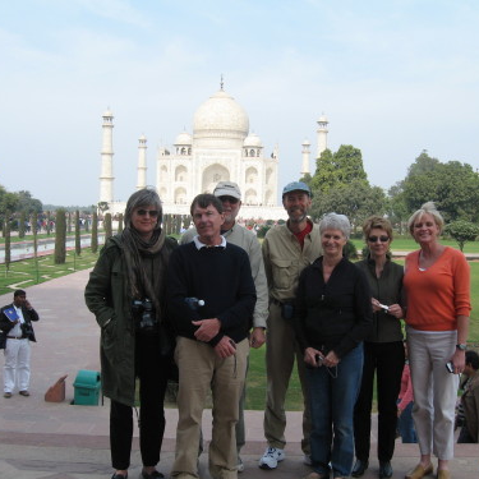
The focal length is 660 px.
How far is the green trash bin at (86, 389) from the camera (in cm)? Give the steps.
Edge pixels: (86, 369), (86, 405)
True span: about 28.0 cm
Span in pixels = 405 - 369 = 36 px
Depth = focal length * true span / span in pixels = 660 * 28.0 / 36 = 513.3 cm
